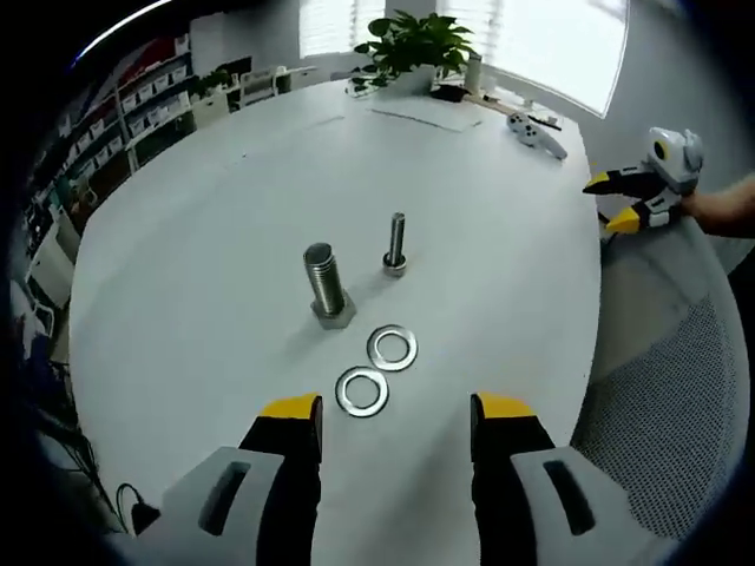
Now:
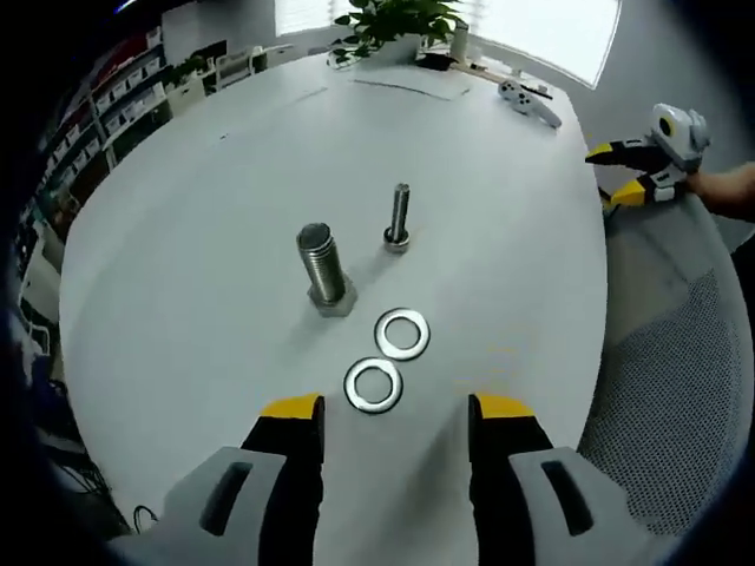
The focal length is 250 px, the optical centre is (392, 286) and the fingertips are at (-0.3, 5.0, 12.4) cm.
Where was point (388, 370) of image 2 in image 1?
[377, 379]
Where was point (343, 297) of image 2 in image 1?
[343, 311]
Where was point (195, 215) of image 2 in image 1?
[212, 226]
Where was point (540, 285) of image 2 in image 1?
[530, 310]
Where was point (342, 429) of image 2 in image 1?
[335, 432]
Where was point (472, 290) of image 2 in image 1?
[463, 312]
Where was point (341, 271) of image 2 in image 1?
[340, 287]
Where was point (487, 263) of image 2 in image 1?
[480, 288]
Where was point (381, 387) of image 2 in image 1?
[369, 394]
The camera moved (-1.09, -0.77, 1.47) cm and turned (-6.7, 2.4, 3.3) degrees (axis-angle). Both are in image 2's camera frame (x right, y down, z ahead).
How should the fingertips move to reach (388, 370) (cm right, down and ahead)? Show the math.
Same point in image 1: (377, 379)
Lens distortion: too large to triangulate
Depth by eye ≈ 14.9 cm
Right of the camera ≈ -0.2 cm
Down from the camera ≈ 5.2 cm
From the fingertips = (right, down, depth) − fingertips = (-0.2, 5.2, 14.9) − (-0.3, 5.0, 12.4) = (0.1, 0.2, 2.5) cm
Between the fingers? no
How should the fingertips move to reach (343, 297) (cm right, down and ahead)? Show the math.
Same point in image 1: (343, 311)
Lens distortion: small
Without the rotation = (343, 311) rotated by (6.7, -2.4, -3.3) degrees = (333, 285)
Disparity in y = 285 − 297 = -12 px
Pixels from centre = 285 − 286 = -1 px
Depth = (focal length × move down − pixels from centre × move ahead) ÷ disparity = (250 × (-0.77) − (-1) × 1.47) ÷ (-12) = (-192.5 − (-1.47)) ÷ (-12) = -191.03 ÷ (-12) = 15.9 cm
Right of the camera = (x − centre x) × depth ÷ focal length = (343 − 392) × 15.9 ÷ 250 = -3.1 cm
Down from the camera = (y − centre y) × depth ÷ focal length = (297 − 286) × 15.9 ÷ 250 = 0.7 cm
From the fingertips = (right, down, depth) − fingertips = (-3.1, 0.7, 15.9) − (-0.3, 5.0, 12.4) = (-2.8, -4.3, 3.5) cm
Between the fingers? no
